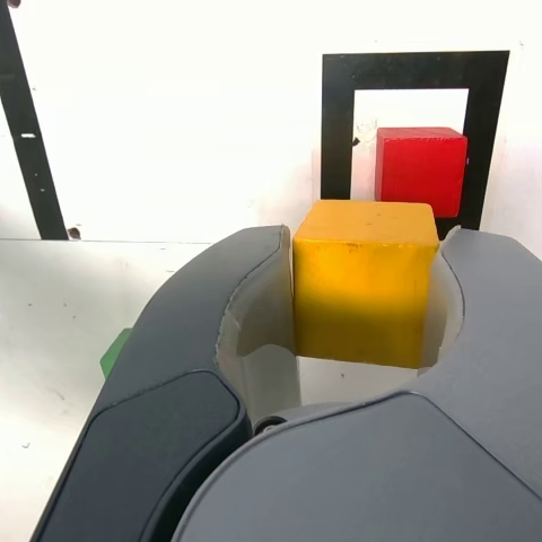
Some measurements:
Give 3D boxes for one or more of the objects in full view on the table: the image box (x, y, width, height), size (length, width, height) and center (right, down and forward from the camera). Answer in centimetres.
red cube: [375, 128, 92, 90], [4.2, 4.0, 4.4], [7.6, -5.6, 23.3] cm

